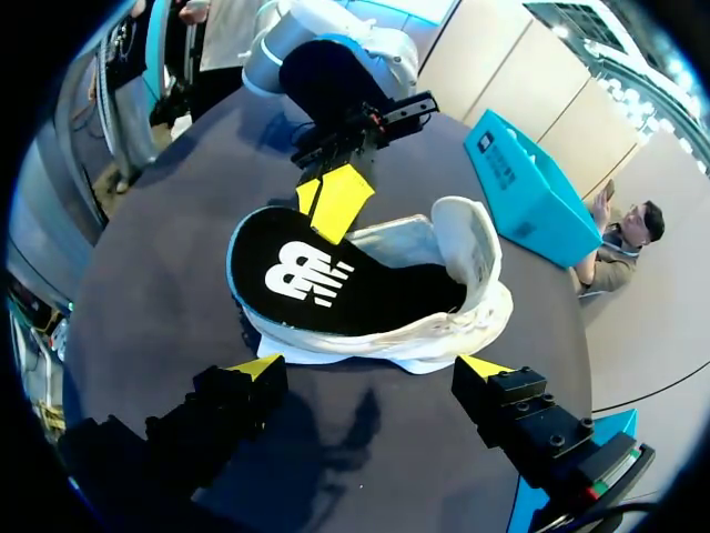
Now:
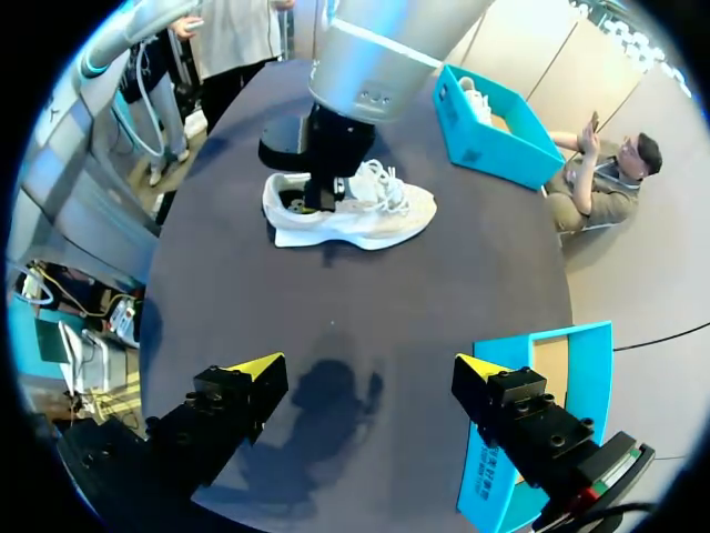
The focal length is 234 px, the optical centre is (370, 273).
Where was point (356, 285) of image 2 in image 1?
[396, 428]
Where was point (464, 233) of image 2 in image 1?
[517, 332]
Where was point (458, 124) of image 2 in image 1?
[514, 186]
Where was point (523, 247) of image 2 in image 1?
[561, 339]
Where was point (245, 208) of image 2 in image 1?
[204, 263]
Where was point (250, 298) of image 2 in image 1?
hidden
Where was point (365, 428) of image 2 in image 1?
out of view
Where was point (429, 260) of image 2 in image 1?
hidden
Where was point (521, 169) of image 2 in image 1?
[562, 246]
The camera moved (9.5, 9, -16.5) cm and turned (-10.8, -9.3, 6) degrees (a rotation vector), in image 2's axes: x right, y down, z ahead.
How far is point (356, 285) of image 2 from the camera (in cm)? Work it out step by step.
Same point in image 1: (396, 428)
Lens distortion: too large to triangulate
Depth: about 37.7 cm
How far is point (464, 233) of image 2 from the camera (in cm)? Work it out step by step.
Same point in image 1: (517, 332)
Lens distortion: too large to triangulate
Depth: about 43.9 cm
